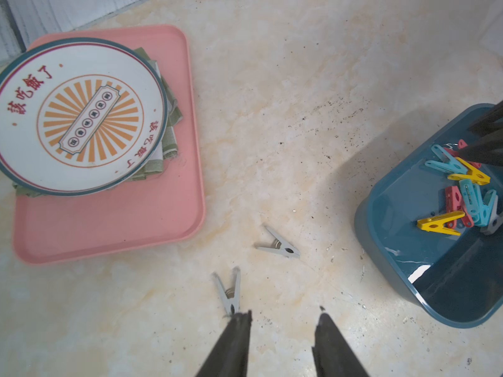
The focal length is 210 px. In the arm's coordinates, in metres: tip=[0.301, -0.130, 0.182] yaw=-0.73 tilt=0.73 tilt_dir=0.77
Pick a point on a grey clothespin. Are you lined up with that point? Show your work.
Grey clothespin: pixel (283, 248)
Spot straight below the gripper: (265, 280)
Gap right in the image ≈ 0.022 m
Gap up in the image ≈ 0.036 m
Image right, in the arm's axes = (cos(yaw), sin(yaw)) = (cos(-0.73), sin(-0.73)) = (0.745, -0.667)
Image up, in the arm's axes = (-sin(yaw), cos(yaw)) = (0.667, 0.745)
Move = gap right × image right + gap up × image up = 0.022 × (0.745, -0.667) + 0.036 × (0.667, 0.745) = (0.040, 0.012) m
Goal = tip + move = (0.301, -0.130) + (0.040, 0.012) = (0.341, -0.118) m
Length of the move = √(0.040² + 0.012²) = 0.042 m
Lined up (within 0.02 m)? 0.042 ≥ 0.02, so no
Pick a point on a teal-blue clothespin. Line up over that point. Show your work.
Teal-blue clothespin: pixel (451, 166)
Spot straight below the gripper: (265, 280)
Gap right in the image ≈ 0.257 m
Gap up in the image ≈ 0.139 m
Image right, in the arm's axes = (cos(yaw), sin(yaw)) = (cos(-0.73), sin(-0.73)) = (0.745, -0.667)
Image up, in the arm's axes = (-sin(yaw), cos(yaw)) = (0.667, 0.745)
Move = gap right × image right + gap up × image up = 0.257 × (0.745, -0.667) + 0.139 × (0.667, 0.745) = (0.284, -0.068) m
Goal = tip + move = (0.301, -0.130) + (0.284, -0.068) = (0.585, -0.198) m
Length of the move = √(0.284² + (-0.068)²) = 0.292 m
Lined up before moving (within 0.02 m)? 0.292 ≥ 0.02, so no
